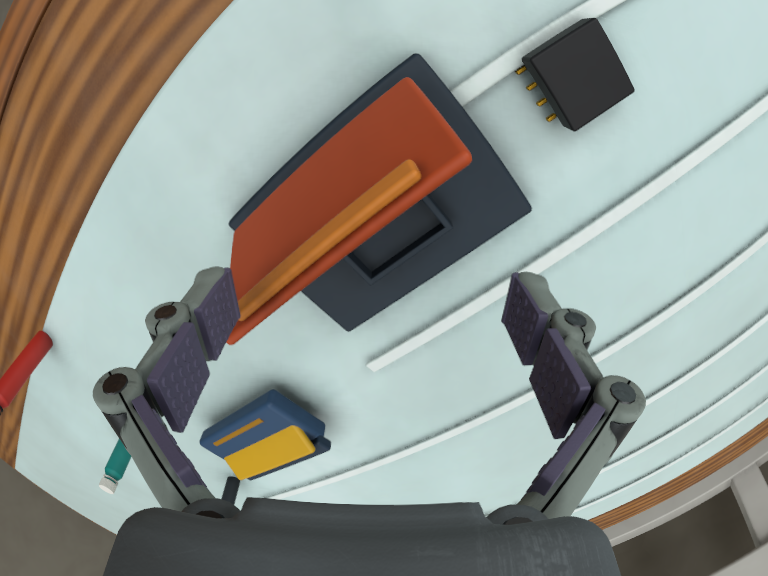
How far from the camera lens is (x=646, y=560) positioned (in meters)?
1.68

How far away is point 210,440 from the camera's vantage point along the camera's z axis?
0.36m

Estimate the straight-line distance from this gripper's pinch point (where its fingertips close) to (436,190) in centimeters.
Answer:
10.7

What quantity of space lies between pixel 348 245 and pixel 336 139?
73 millimetres

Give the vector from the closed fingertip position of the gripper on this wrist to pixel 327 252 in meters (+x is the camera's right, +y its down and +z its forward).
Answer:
(-0.016, -0.016, 0.001)

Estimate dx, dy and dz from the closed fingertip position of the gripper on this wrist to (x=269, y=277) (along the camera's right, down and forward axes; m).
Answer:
(-0.042, -0.007, 0.012)

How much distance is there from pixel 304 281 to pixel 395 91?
0.10 m

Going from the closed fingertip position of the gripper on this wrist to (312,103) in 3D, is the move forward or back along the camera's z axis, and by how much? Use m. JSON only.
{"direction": "forward", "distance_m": 0.065}

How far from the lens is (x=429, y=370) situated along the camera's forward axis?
32.8 centimetres

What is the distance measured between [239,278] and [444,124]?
0.12m

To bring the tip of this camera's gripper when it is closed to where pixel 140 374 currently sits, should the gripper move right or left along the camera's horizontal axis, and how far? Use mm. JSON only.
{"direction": "left", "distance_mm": 61}

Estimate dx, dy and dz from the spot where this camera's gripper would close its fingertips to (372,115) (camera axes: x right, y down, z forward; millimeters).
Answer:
(-1, -84, 27)

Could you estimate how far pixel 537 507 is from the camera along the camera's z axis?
0.07 meters

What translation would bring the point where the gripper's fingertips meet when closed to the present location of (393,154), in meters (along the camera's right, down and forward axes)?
(0.009, -0.055, 0.002)

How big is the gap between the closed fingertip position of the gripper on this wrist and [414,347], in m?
0.17

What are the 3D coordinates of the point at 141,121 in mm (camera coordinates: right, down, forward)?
(-164, -113, 206)

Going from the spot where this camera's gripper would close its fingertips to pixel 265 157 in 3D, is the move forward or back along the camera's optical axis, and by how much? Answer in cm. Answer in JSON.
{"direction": "forward", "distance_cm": 8.4}

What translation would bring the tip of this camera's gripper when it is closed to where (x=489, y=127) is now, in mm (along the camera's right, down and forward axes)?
(68, -100, 71)

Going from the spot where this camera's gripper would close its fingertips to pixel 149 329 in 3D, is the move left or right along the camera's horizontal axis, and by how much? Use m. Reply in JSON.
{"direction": "left", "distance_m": 0.067}

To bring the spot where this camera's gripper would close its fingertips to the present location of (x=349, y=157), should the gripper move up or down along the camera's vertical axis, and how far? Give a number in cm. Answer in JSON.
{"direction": "up", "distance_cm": 6.1}
